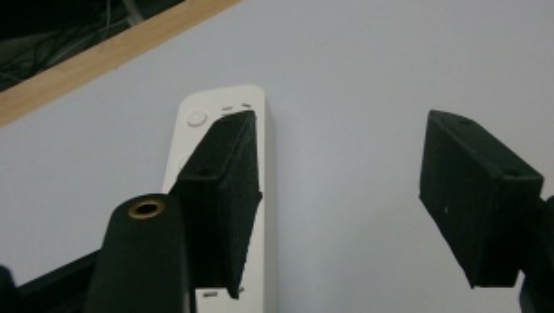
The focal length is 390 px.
Question: What is the distance between pixel <254, 11> and pixel <357, 142>, measured point to point?
[a] 23 cm [b] 6 cm [c] 14 cm [d] 9 cm
Answer: a

Question: Is the camera more than 60 cm away from pixel <357, 142>?
[a] Yes [b] No
Answer: b

Question: Depth to pixel <254, 11>, please.
[a] 110 cm [b] 44 cm [c] 174 cm [d] 69 cm
Answer: b

Question: Who's closer to the camera, pixel <2, 183> or pixel <377, 259>?
[a] pixel <2, 183> [b] pixel <377, 259>
Answer: b

Question: Where along the depth axis is pixel <415, 49>, counting from the camera?
[a] 59 cm [b] 35 cm
Answer: b

Question: How far does the camera sit from pixel <506, 0>?
[a] 24 cm [b] 36 cm
Answer: b

Question: Please tell me the depth of pixel <484, 256> as seen from the camera.
[a] 13 cm [b] 8 cm
Answer: b

